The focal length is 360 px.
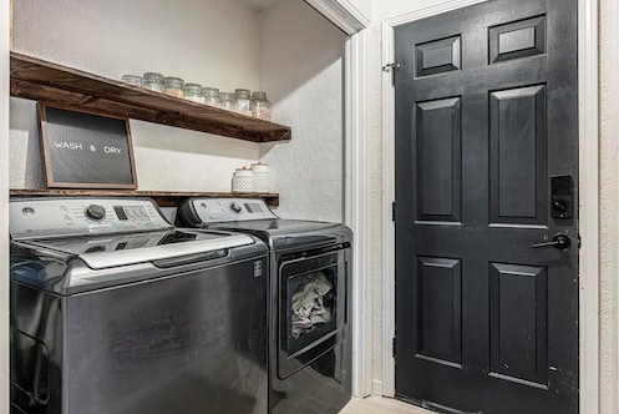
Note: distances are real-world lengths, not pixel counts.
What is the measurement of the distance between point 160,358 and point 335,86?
169cm

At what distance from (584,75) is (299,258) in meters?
1.41

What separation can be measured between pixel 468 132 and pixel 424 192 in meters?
0.37

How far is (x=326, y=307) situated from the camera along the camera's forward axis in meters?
1.85

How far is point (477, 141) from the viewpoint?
1.69 meters

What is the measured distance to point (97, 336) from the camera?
35.8 inches

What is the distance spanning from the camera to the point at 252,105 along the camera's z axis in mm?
2213

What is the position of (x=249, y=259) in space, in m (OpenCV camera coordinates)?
(-0.22, 0.19, 1.32)

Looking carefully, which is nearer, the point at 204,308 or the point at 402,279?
the point at 204,308

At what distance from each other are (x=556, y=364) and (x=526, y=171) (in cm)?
85

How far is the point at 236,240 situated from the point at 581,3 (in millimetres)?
1700

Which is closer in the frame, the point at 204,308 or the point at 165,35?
the point at 204,308

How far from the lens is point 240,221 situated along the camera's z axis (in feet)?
6.65

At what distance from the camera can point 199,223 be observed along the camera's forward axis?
5.95 ft

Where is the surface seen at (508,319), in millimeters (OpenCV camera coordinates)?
(923, 519, 1648)

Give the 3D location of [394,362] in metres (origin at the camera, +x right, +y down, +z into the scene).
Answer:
(0.47, 0.85, 1.98)

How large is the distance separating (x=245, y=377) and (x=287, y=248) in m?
0.49

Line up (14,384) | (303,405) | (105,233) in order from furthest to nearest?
1. (303,405)
2. (105,233)
3. (14,384)

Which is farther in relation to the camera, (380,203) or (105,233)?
(380,203)

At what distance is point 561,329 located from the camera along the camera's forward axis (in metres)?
1.53

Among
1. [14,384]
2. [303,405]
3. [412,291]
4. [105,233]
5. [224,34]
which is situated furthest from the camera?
[224,34]

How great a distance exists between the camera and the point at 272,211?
2.39m

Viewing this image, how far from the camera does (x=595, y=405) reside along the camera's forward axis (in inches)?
57.5
